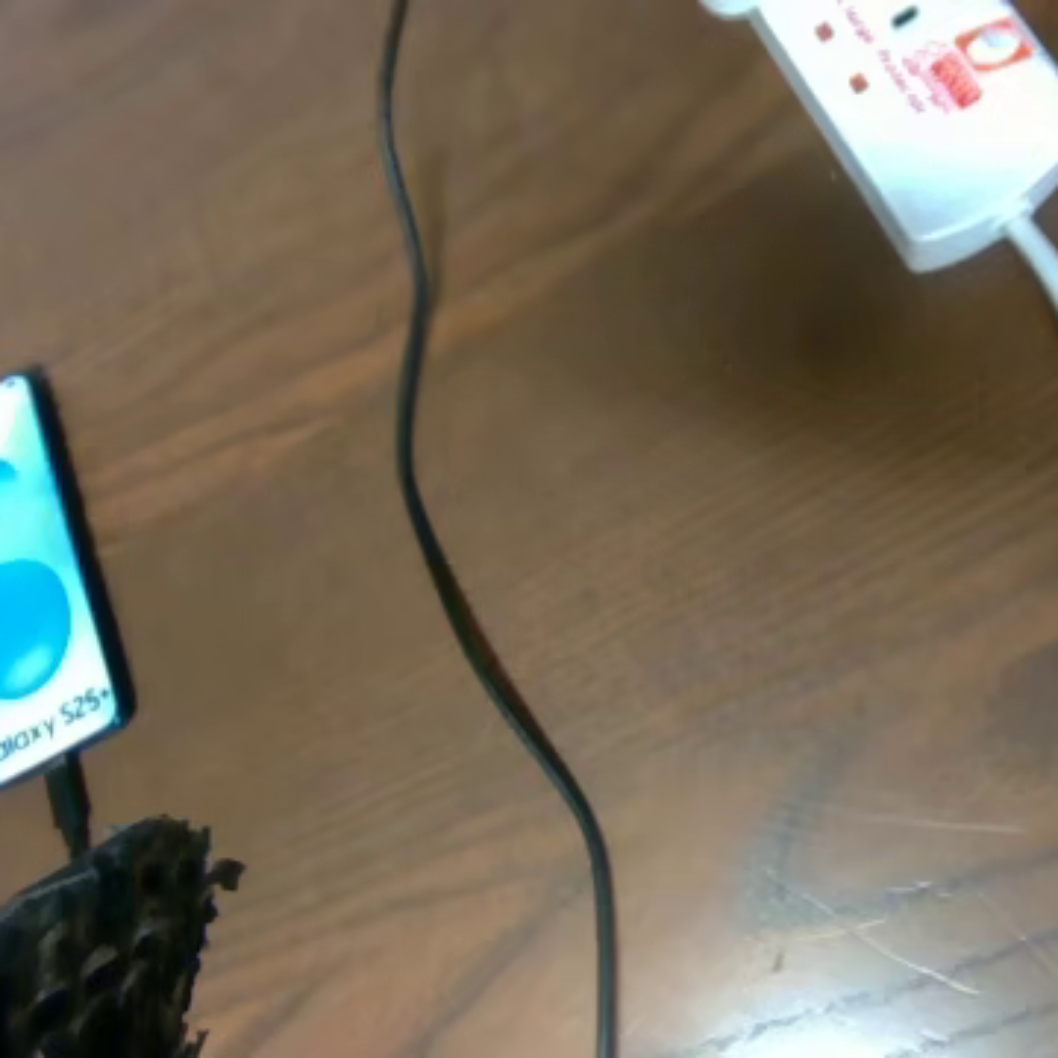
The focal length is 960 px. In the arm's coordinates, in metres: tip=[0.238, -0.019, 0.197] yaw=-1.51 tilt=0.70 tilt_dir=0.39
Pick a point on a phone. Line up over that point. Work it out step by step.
Phone: at (7, 548)
Where the gripper would land: (819, 792)
Error right in the image ≈ -0.313 m
Error up in the image ≈ 0.087 m
Image right, in the arm's axes = (cos(yaw), sin(yaw)) = (cos(-1.51), sin(-1.51)) = (0.061, -0.998)
Image up, in the arm's axes = (-sin(yaw), cos(yaw)) = (0.998, 0.061)
Move = error right × image right + error up × image up = -0.313 × (0.061, -0.998) + 0.087 × (0.998, 0.061) = (0.068, 0.318) m
New position = tip + move = (0.238, -0.019) + (0.068, 0.318) = (0.306, 0.299) m
Length of the move = √(0.068² + 0.318²) = 0.325 m
Already lined up (within 0.02 m)? 0.325 ≥ 0.02, so no
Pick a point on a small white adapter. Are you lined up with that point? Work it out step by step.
Small white adapter: at (953, 116)
Where the gripper would land: (819, 792)
Error right in the image ≈ 0.050 m
Error up in the image ≈ 0.198 m
Image right, in the arm's axes = (cos(yaw), sin(yaw)) = (cos(-1.51), sin(-1.51)) = (0.061, -0.998)
Image up, in the arm's axes = (-sin(yaw), cos(yaw)) = (0.998, 0.061)
Move = error right × image right + error up × image up = 0.050 × (0.061, -0.998) + 0.198 × (0.998, 0.061) = (0.201, -0.038) m
New position = tip + move = (0.238, -0.019) + (0.201, -0.038) = (0.439, -0.057) m
Length of the move = √(0.201² + (-0.038)²) = 0.205 m
Lined up (within 0.02 m)? 0.205 ≥ 0.02, so no
